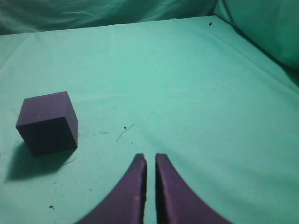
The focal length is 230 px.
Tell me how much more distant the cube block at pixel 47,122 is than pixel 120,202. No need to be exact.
19 centimetres
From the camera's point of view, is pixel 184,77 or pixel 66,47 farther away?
pixel 66,47
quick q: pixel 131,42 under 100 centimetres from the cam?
yes
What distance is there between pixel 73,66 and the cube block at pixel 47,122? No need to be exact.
24 centimetres
